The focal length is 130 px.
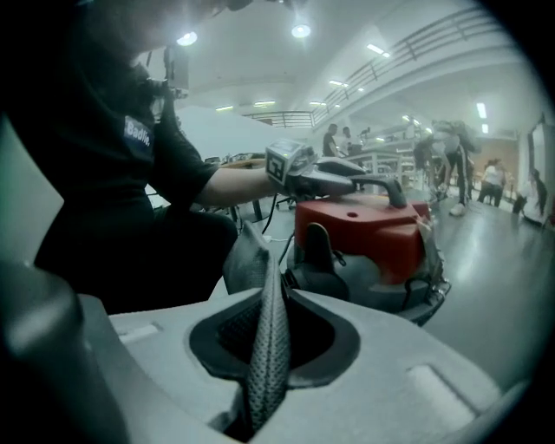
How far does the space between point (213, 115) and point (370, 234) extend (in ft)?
14.963

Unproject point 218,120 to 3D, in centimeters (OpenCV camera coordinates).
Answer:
(-172.6, -282.8, 297.3)

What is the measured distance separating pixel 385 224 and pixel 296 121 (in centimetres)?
654.5

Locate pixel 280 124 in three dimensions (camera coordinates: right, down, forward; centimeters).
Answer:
(7.6, -413.6, 487.0)

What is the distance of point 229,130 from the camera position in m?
3.117

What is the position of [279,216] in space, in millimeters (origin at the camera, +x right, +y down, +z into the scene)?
(12, -49, 1652)

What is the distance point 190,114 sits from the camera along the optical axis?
2.712 m

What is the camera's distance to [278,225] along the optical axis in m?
1.330

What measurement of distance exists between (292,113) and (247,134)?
3.147 m

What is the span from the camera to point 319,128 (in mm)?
4627

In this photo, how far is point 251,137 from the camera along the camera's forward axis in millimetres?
3393

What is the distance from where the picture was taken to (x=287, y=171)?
220mm

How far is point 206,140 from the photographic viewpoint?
2.956 metres

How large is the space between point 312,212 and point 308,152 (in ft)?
0.409

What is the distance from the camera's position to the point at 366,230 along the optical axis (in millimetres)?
132

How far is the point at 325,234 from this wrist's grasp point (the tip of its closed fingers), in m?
0.070

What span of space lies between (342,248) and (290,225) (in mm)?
1127

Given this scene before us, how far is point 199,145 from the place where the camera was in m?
2.929

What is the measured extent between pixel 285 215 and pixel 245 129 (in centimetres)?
324.0
